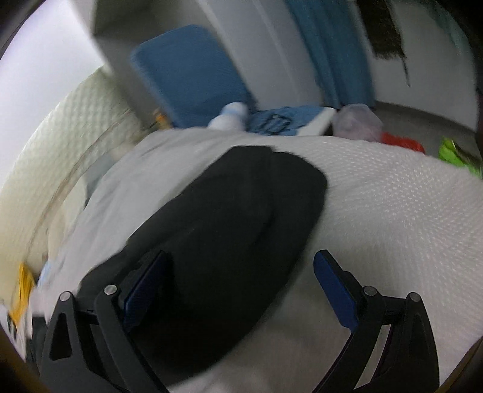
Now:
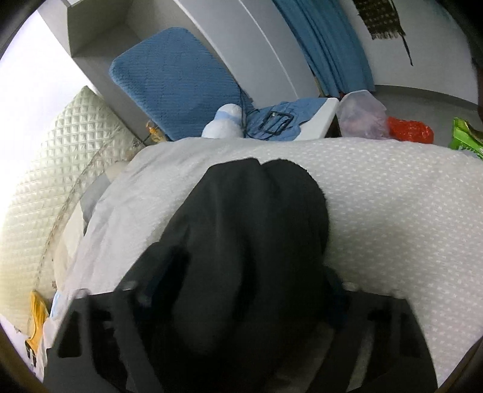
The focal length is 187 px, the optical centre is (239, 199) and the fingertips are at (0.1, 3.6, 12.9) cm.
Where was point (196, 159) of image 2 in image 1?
[207, 142]
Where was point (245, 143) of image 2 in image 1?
[253, 135]
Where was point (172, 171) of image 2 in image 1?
[183, 151]
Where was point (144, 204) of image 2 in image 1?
[154, 176]
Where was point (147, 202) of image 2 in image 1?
[157, 174]
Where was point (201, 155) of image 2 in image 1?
[211, 140]
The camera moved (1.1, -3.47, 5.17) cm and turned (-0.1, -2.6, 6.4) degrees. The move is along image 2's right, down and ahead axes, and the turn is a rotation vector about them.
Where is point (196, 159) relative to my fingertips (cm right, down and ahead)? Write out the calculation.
Match in image 1: (207, 142)
Lens distortion: too large to triangulate
Depth ≈ 28.4 cm
Right of the camera ≈ -6.7 cm
Down from the camera ≈ -6.2 cm
Offset = (right, down, depth) − fingertips = (-6.7, -6.2, 28.4) − (0.1, 3.6, 12.9) = (-6.8, -9.8, 15.5) cm
If I closed now, would that point be between the fingertips? no
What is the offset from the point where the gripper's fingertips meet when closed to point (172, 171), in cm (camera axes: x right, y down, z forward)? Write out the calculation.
Match in image 1: (183, 151)
Lens distortion: small
Corrected for the turn = (183, 151) rotated by (0.1, 2.6, -6.4) degrees = (187, 157)
Parallax in x = 187 − 172 = 15 px
Pixels from centre = 187 − 239 = -52 px
Depth = (focal length × move right − pixels from centre × move ahead) / parallax = (187 × 1.1 − (-52) × 5.17) / 15 = (205.7 − (-268.84)) / 15 = 474.54 / 15 = 31.6 cm
Right of the camera ≈ -12.0 cm
Down from the camera ≈ -4.9 cm
Offset = (right, down, depth) − fingertips = (-12.0, -4.9, 31.6) − (0.1, 3.6, 12.9) = (-12.1, -8.5, 18.7) cm
If I closed now, would that point be between the fingertips? no
